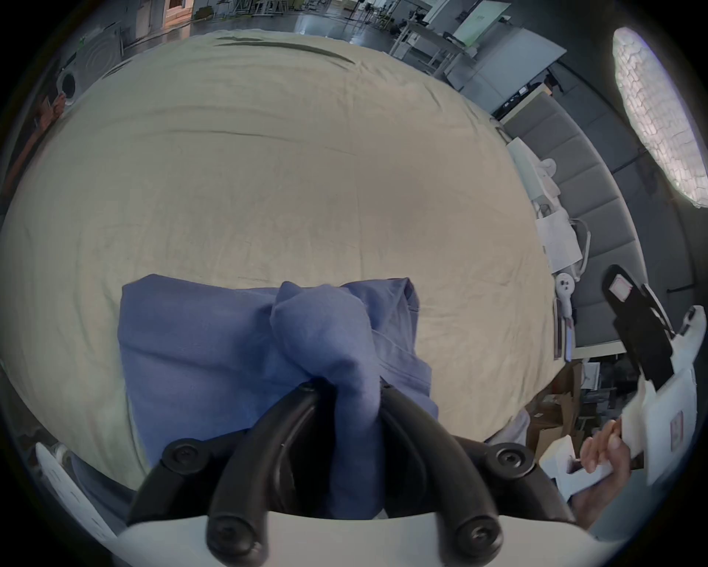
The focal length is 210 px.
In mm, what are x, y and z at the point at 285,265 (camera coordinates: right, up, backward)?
(-57, 15, -168)

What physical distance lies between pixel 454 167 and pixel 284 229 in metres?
0.330

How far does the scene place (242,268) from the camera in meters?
0.154

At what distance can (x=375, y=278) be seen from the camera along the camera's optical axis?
7.74 inches

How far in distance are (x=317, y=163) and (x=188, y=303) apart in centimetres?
18.8

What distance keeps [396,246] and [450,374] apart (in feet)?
0.512

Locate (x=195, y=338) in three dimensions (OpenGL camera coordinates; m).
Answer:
(-0.118, -0.040, -0.123)

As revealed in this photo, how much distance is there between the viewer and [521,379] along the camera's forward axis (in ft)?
0.865

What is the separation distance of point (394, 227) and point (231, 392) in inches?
8.66

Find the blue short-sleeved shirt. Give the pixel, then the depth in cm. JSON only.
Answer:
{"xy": [199, 344], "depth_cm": 12.4}

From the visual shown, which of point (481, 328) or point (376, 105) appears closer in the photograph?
point (481, 328)

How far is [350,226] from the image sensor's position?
201mm

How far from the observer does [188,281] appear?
133mm

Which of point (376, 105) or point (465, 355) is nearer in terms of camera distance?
point (465, 355)

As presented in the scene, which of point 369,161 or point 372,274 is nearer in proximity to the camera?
point 372,274

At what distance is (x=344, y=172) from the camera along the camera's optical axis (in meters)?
0.216

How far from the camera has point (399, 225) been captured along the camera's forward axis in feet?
0.740

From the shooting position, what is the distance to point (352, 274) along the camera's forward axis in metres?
0.189
